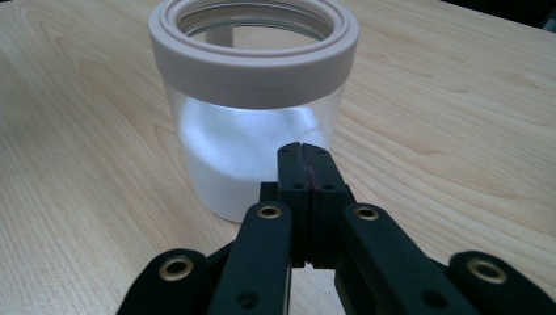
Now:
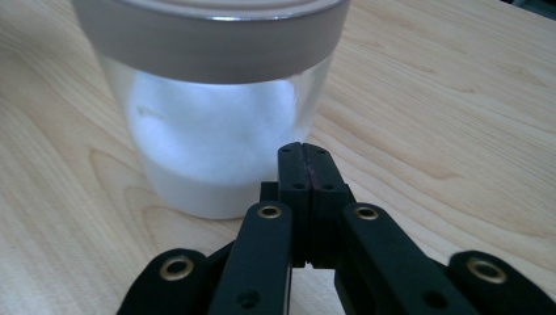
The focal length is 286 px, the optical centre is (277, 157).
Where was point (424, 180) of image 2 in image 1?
[410, 154]
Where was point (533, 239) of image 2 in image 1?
[501, 199]
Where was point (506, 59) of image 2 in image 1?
[503, 67]
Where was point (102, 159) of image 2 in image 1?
[163, 132]
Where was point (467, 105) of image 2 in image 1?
[458, 102]
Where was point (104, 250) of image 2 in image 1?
[164, 186]
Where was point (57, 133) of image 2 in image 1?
[132, 115]
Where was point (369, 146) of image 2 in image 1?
[366, 129]
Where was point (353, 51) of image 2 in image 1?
[360, 62]
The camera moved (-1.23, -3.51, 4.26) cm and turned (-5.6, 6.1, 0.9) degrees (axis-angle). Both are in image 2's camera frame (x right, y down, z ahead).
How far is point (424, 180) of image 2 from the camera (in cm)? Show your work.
Match in image 1: (410, 154)
Lens distortion: small
With the camera's turn undone = (410, 154) rotated by (5.6, -6.1, -0.9) degrees = (375, 125)
Parallax in y = 125 − 180 = -55 px
Pixels from centre = 125 − 157 = -32 px
Depth = (focal length × move down − pixels from centre × move ahead) ÷ parallax = (286 × (-3.51) − (-32) × 4.26) ÷ (-55) = (-1003.86 − (-136.32)) ÷ (-55) = -867.54 ÷ (-55) = 15.8 cm
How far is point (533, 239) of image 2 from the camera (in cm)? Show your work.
Match in image 1: (501, 199)
Lens distortion: small
With the camera's turn undone = (501, 199) rotated by (5.6, -6.1, -0.9) degrees = (454, 166)
Parallax in x = 454 − 533 = -79 px
Pixels from centre = 454 − 277 = 177 px
Depth = (focal length × move right − pixels from centre × move ahead) ÷ parallax = (286 × (-1.23) − 177 × 4.26) ÷ (-79) = (-351.78 − 754.02) ÷ (-79) = -1105.8 ÷ (-79) = 14.0 cm
